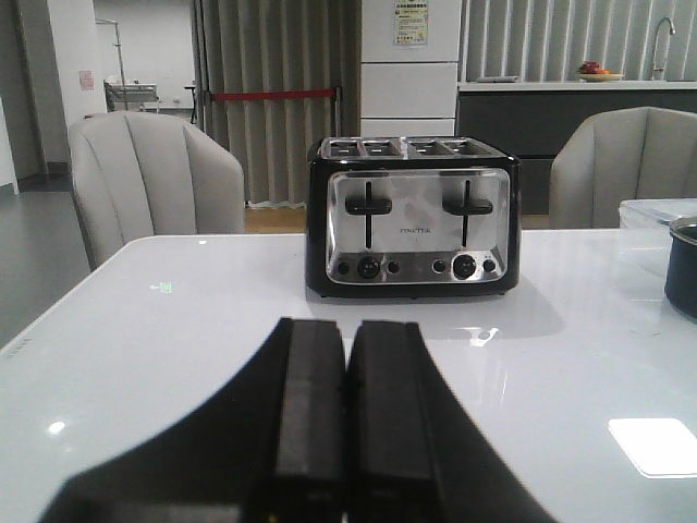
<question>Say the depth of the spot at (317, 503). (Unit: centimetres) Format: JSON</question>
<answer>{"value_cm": 7.2}</answer>
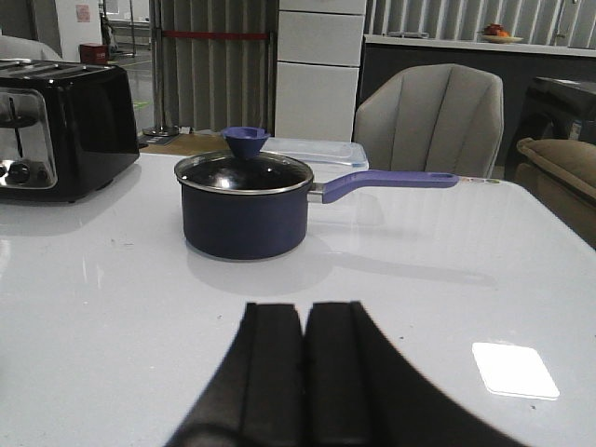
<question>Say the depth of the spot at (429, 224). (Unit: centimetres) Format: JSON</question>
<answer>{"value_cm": 68.2}</answer>
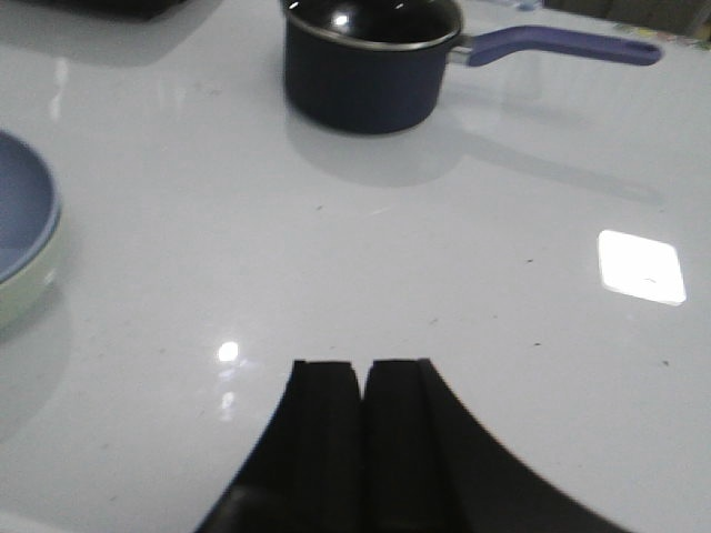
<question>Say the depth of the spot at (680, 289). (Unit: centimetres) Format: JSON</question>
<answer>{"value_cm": 42.7}</answer>
